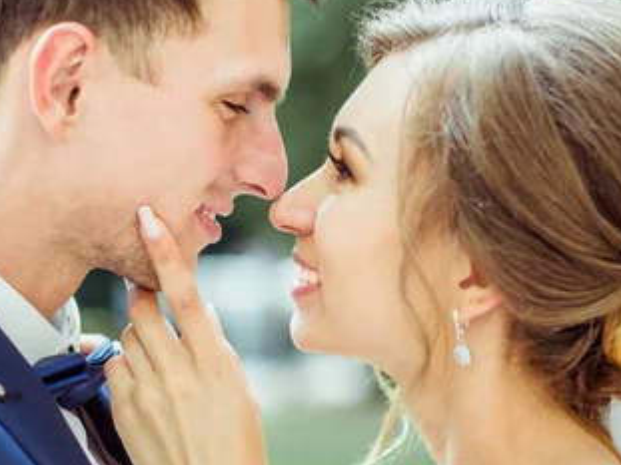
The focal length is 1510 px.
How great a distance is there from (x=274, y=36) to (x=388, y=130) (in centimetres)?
21

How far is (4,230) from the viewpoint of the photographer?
2.04 meters

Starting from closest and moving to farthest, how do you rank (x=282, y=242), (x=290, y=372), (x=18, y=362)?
1. (x=18, y=362)
2. (x=282, y=242)
3. (x=290, y=372)

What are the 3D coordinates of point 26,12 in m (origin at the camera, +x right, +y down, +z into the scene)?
(-0.39, -0.30, 2.06)

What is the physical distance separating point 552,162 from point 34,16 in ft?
2.40

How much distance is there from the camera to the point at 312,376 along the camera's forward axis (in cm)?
1616

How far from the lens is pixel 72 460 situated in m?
1.91

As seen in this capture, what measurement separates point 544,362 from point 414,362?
0.20 meters

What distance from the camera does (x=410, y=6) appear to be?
232 centimetres

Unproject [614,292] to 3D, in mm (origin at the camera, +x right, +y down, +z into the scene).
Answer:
(420, 83, 2108)

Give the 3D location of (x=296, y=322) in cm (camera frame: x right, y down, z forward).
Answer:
(-2, 13, 228)

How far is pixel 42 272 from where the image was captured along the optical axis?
6.82 ft

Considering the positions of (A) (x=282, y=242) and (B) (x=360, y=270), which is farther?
(A) (x=282, y=242)

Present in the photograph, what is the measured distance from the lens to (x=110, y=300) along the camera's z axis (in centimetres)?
1319

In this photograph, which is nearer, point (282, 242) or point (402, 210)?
point (402, 210)

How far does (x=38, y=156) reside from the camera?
205 centimetres

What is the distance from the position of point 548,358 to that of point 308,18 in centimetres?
924

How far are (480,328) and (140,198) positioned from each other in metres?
0.52

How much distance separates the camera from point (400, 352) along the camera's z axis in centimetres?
223

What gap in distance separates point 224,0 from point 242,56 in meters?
0.08

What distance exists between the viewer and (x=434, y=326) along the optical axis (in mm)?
2195

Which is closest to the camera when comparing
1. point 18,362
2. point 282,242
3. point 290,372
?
point 18,362
